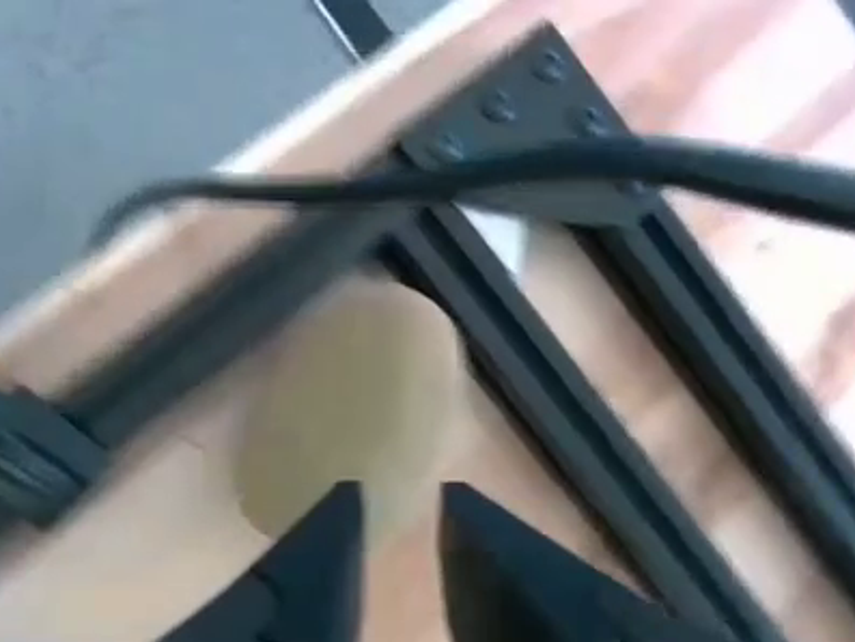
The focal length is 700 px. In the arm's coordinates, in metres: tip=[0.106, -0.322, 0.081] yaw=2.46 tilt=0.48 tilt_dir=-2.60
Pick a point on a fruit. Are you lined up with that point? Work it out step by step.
Fruit: at (337, 421)
Where the gripper would land: (319, 483)
Error right in the image ≈ 0.001 m
Error up in the image ≈ 0.018 m
Image right, in the arm's axes = (cos(yaw), sin(yaw)) = (cos(2.46), sin(2.46)) = (-0.777, 0.630)
Image up, in the arm's axes = (-sin(yaw), cos(yaw)) = (-0.630, -0.777)
Move = error right × image right + error up × image up = 0.001 × (-0.777, 0.630) + 0.018 × (-0.630, -0.777) = (-0.012, -0.013) m
New position = tip + move = (0.106, -0.322) + (-0.012, -0.013) = (0.094, -0.335) m
Distance to move = √((-0.012)² + (-0.013)²) = 0.018 m
Lined up (within 0.02 m)? 0.018 < 0.02, so yes
